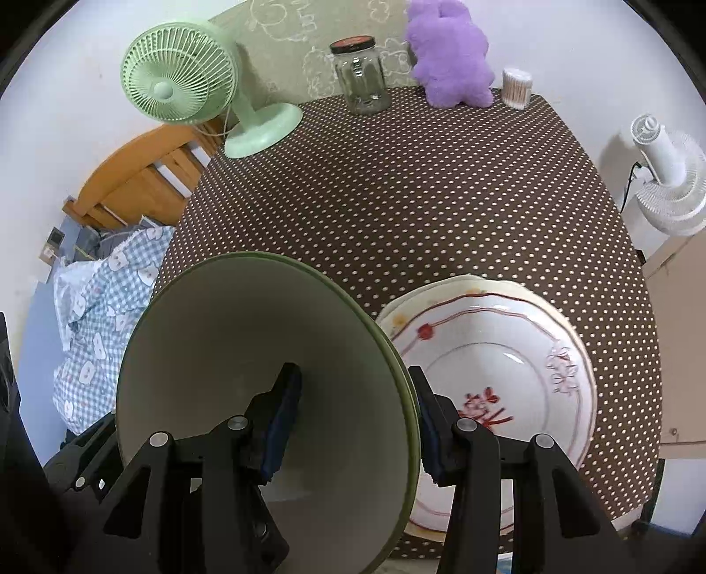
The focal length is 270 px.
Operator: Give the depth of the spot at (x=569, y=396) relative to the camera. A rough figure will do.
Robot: 14 centimeters.
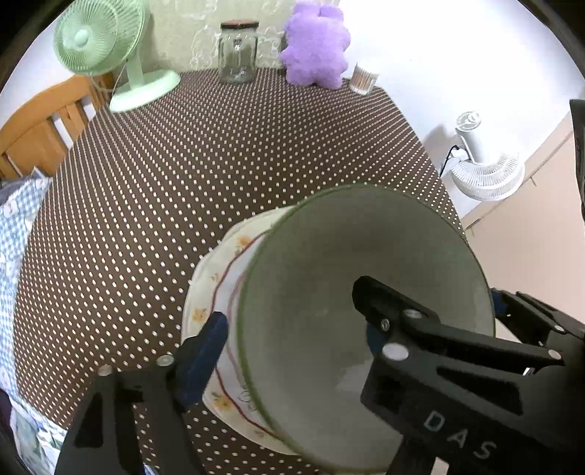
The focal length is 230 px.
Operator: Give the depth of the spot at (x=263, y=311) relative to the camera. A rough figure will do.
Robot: 8 centimeters.
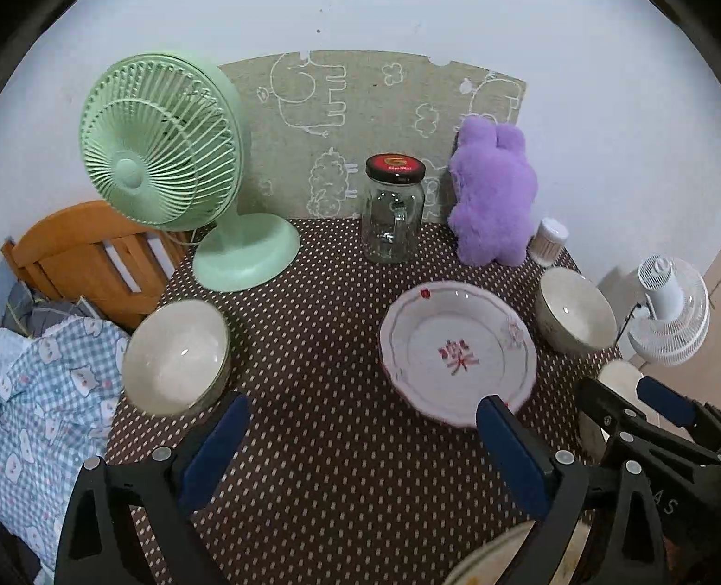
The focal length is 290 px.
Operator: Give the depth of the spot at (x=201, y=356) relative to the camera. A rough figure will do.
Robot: 26 centimeters.
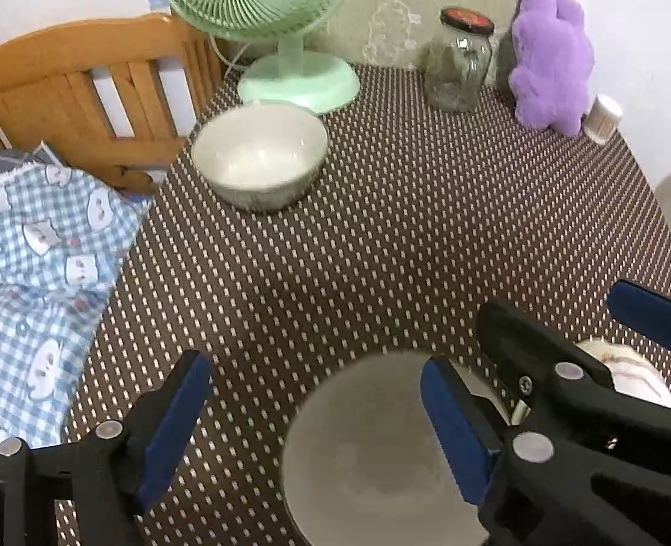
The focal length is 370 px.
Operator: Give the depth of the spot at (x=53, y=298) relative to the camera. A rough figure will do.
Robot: 48 centimeters.
